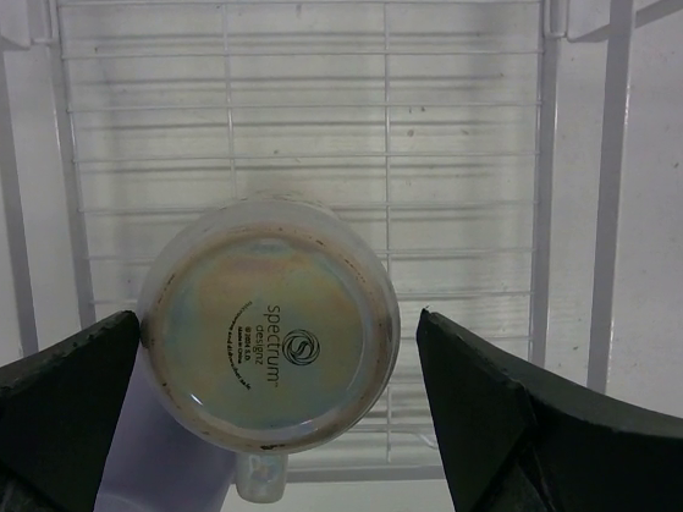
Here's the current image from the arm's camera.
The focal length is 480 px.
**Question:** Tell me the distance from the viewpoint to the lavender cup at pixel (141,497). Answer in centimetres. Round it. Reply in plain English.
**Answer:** From the lens, the lavender cup at pixel (141,497) is about 15 cm away.

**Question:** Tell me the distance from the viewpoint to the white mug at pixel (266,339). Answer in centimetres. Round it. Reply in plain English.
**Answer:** From the lens, the white mug at pixel (266,339) is about 15 cm away.

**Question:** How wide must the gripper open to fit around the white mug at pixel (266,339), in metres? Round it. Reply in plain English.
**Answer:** To grasp the white mug at pixel (266,339), the gripper must open about 0.08 m.

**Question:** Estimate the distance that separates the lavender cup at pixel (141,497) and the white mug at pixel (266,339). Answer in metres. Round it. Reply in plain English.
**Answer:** In the real scene, the lavender cup at pixel (141,497) and the white mug at pixel (266,339) are separated by 0.06 m, point to point.

